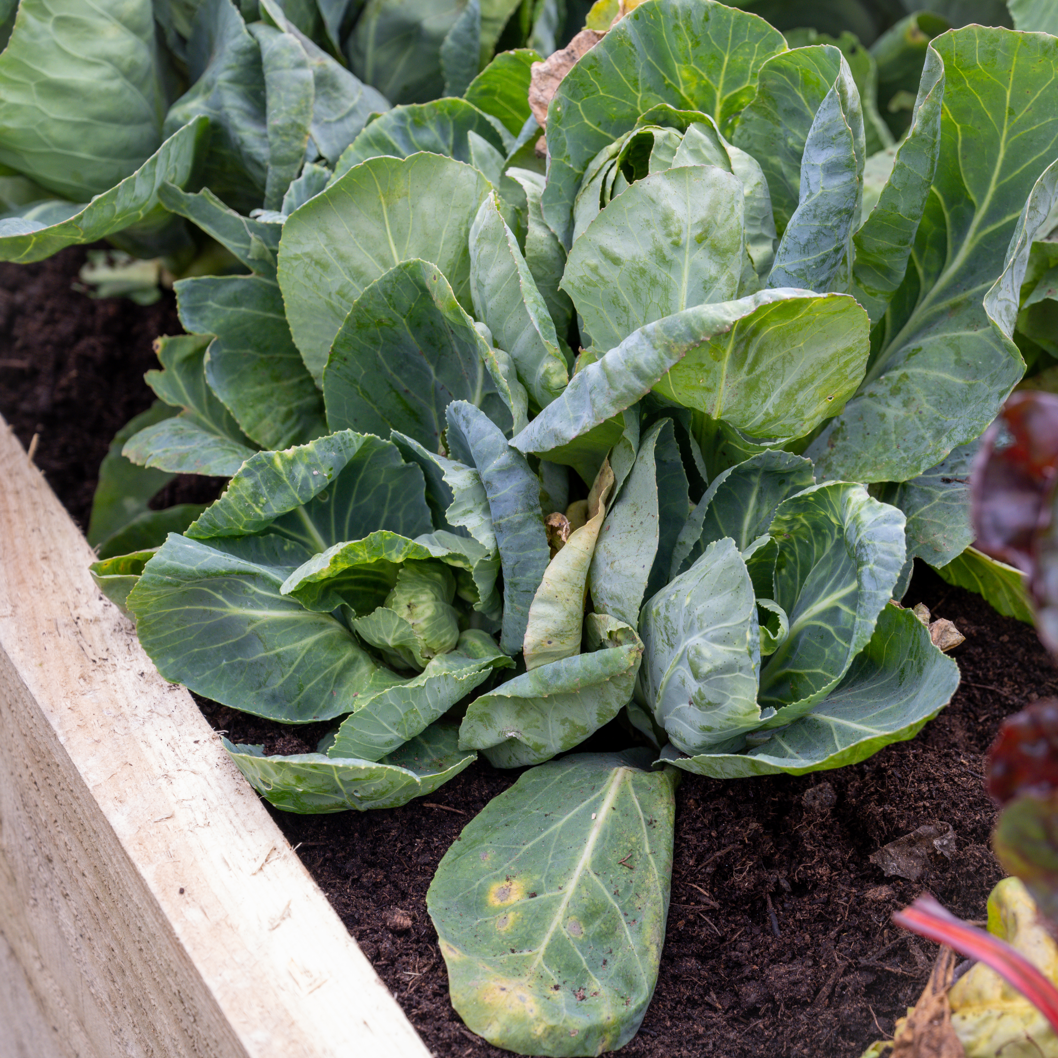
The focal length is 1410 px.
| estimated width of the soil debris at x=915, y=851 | 1.7 centimetres |
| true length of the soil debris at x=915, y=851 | 3.4 centimetres |
